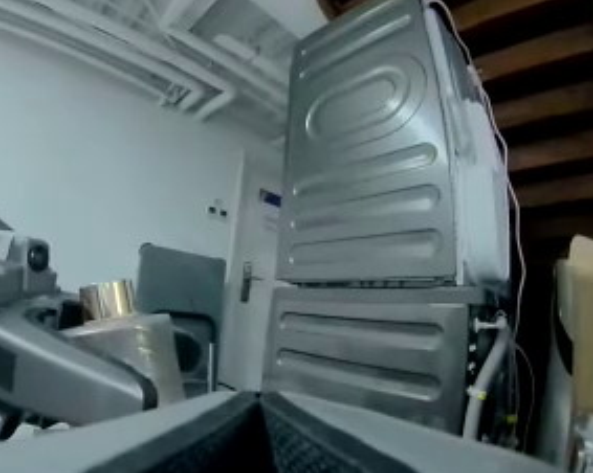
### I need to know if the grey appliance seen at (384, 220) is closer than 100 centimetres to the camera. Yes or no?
Yes.

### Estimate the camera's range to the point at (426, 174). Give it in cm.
The point at (426, 174) sits about 64.5 centimetres away.

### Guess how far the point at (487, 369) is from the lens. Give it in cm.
52.5 centimetres or so.

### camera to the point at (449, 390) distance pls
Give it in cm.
52.4 centimetres.

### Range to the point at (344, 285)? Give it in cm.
The camera is 73.9 centimetres from the point at (344, 285).

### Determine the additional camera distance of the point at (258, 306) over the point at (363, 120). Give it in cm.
195.1 centimetres more distance.

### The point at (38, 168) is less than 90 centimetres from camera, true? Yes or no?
No.

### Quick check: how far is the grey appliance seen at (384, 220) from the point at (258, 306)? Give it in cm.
The distance is about 220.7 centimetres.

